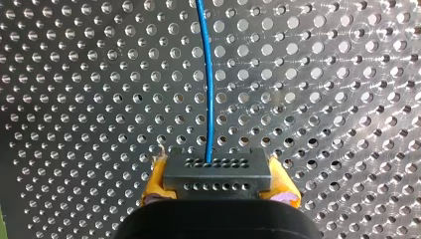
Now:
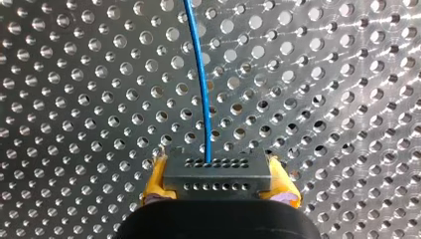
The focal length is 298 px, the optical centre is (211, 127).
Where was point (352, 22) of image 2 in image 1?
[346, 83]
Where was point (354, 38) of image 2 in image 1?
[347, 96]
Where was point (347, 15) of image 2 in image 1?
[341, 77]
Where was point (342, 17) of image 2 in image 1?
[337, 78]
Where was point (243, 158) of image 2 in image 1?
on the gripper
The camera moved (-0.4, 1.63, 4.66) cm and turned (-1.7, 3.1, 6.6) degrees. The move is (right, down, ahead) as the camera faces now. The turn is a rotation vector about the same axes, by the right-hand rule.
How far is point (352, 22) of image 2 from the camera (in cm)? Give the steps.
Same point in image 1: (346, 83)
Lens distortion: small
Without the rotation = (346, 83) rotated by (1.7, -3.1, -6.6) degrees = (321, 61)
Parallax in y = 61 - 22 = 39 px
Pixels from centre = 61 - 127 = -66 px
Depth = (focal length * move down - pixels from centre * move ahead) / parallax = (298 * 1.63 - (-66) * 4.66) / 39 = (485.74 - (-307.56)) / 39 = 793.3 / 39 = 20.3 cm
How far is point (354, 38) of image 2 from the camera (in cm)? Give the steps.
Same point in image 1: (347, 96)
Lens distortion: small
Without the rotation = (347, 96) rotated by (1.7, -3.1, -6.6) degrees = (324, 74)
Parallax in y = 74 - 38 = 36 px
Pixels from centre = 74 - 127 = -53 px
Depth = (focal length * move down - pixels from centre * move ahead) / parallax = (298 * 1.63 - (-53) * 4.66) / 36 = (485.74 - (-246.98)) / 36 = 732.72 / 36 = 20.4 cm
